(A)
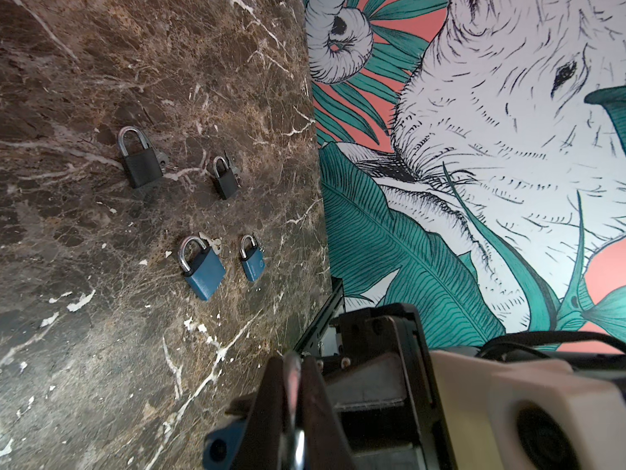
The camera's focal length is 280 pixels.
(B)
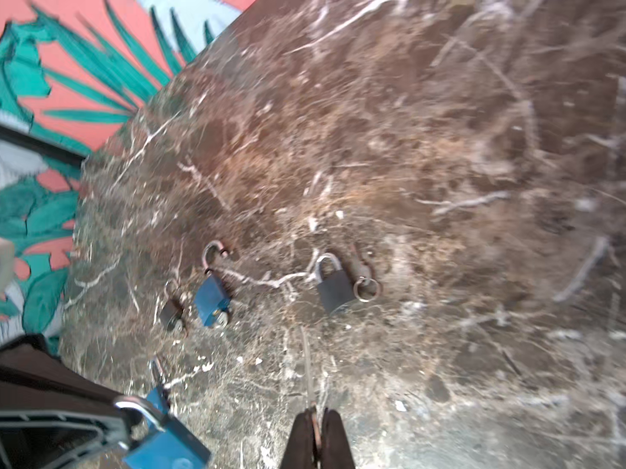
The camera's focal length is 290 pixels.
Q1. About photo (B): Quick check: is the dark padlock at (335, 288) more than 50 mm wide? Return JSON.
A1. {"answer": false}

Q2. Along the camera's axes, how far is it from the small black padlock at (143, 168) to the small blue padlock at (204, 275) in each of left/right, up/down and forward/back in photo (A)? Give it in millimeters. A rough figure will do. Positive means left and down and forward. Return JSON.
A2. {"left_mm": -40, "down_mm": 106, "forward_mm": 57}

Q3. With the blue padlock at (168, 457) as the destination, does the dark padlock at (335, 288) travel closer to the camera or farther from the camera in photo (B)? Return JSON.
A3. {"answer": "closer"}

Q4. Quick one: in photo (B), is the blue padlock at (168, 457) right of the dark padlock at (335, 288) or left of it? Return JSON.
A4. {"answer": "left"}

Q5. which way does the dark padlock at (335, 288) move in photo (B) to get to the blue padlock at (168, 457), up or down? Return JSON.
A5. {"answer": "down"}

